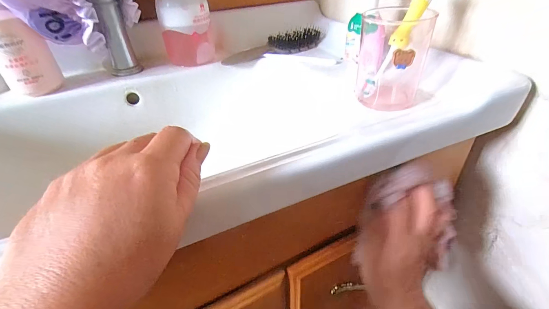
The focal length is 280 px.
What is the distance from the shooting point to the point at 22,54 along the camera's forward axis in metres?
0.387

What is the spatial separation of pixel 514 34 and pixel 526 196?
0.630ft

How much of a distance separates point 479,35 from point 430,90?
0.270 feet

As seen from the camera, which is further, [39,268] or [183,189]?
[183,189]

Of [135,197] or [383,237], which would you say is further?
[383,237]

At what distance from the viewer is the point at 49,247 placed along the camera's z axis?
135mm

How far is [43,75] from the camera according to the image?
0.413 meters

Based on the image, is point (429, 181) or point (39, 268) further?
point (429, 181)

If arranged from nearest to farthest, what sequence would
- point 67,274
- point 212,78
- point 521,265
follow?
1. point 67,274
2. point 521,265
3. point 212,78

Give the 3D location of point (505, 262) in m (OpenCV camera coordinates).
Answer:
(0.321, 0.151, 0.396)

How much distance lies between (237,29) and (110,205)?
50.1cm

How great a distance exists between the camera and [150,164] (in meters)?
0.157

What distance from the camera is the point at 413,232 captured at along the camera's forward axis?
0.952ft

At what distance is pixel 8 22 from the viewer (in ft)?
1.206

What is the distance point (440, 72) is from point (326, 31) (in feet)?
0.889

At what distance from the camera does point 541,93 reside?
30.5 centimetres

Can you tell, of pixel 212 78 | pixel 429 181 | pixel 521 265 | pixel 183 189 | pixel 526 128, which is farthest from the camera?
pixel 212 78

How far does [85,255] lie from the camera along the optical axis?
131mm

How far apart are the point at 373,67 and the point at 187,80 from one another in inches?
11.99

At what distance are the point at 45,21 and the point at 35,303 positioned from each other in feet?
1.351

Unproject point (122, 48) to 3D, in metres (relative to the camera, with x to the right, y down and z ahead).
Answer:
(-0.251, -0.175, 0.471)

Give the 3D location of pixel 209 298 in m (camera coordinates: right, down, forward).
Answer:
(-0.067, 0.149, 0.294)

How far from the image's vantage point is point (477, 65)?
0.348m
